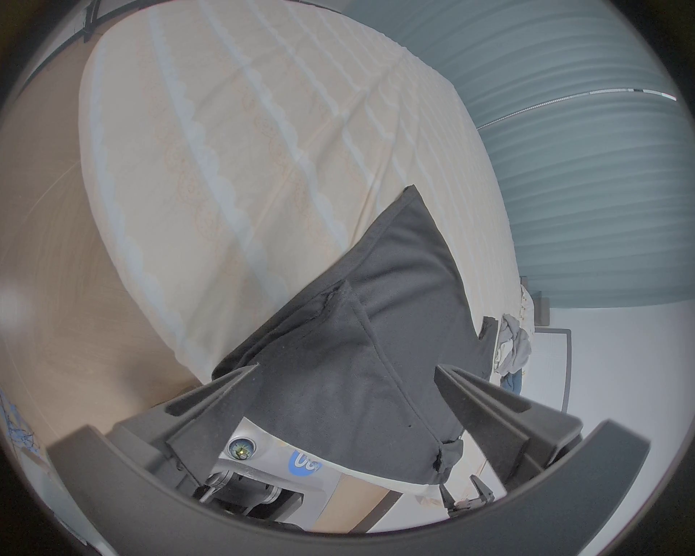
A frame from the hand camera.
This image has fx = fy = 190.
Which is closer to where the photo was taken from, the spot at (243, 348) or the spot at (340, 219)?
Answer: the spot at (243, 348)
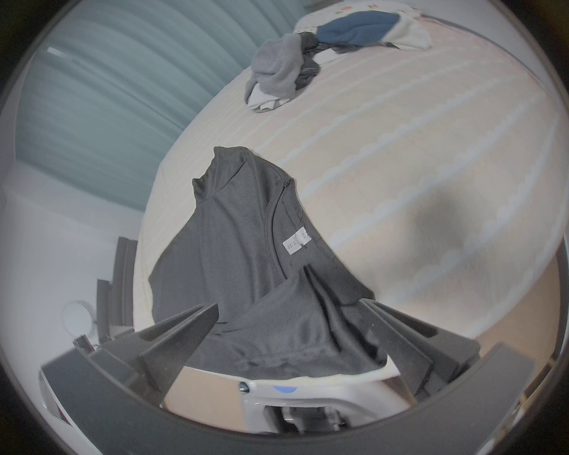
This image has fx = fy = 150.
Which is closer to where the photo was taken from, the spot at (156, 134) or the spot at (225, 303)?
Answer: the spot at (225, 303)
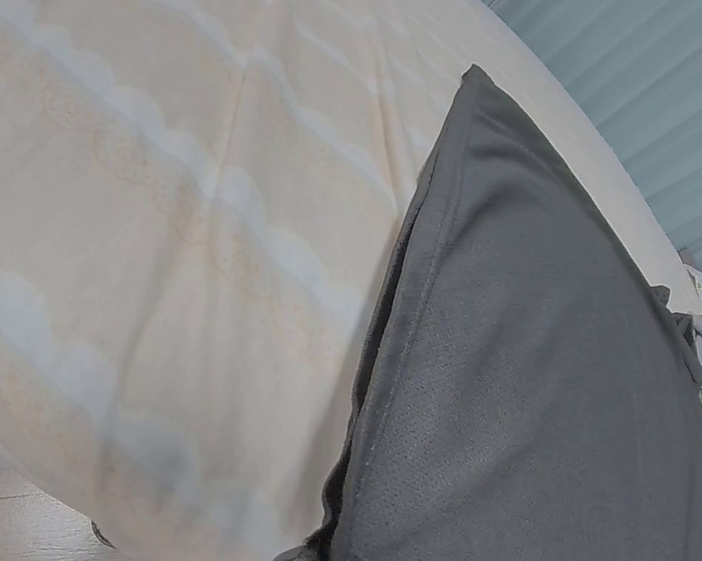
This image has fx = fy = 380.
Which is closer to where the photo was taken from, the spot at (591, 304) or the spot at (85, 66)?
Answer: the spot at (85, 66)
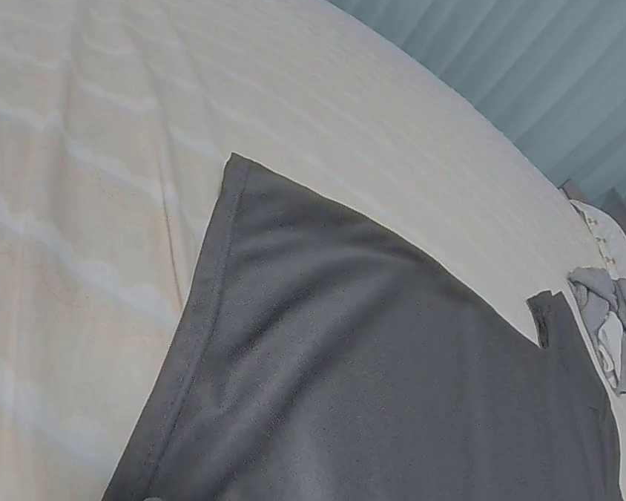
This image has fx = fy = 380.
Which is closer to where the photo was taken from, the spot at (131, 75) or the spot at (305, 61)?
Answer: the spot at (131, 75)
